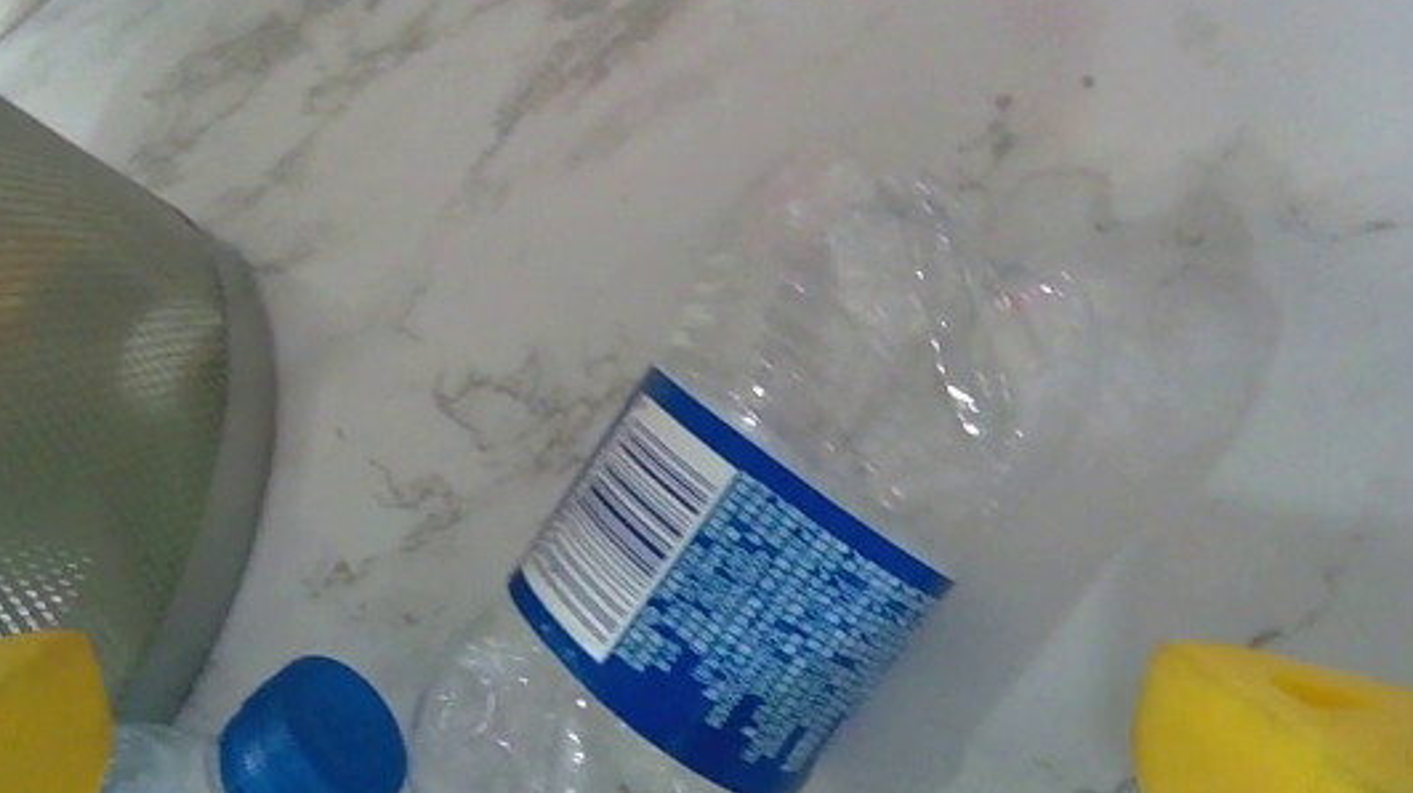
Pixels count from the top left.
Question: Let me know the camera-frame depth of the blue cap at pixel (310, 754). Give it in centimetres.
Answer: Maybe 18.1 cm.

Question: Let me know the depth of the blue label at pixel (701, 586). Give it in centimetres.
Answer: Maybe 14.2 cm.

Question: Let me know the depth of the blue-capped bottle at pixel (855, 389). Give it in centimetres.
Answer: Maybe 14.6 cm.

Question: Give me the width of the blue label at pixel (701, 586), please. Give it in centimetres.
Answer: About 5.1 cm, judging by the image.

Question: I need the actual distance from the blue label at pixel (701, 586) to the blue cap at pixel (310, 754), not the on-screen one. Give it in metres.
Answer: 0.086 m

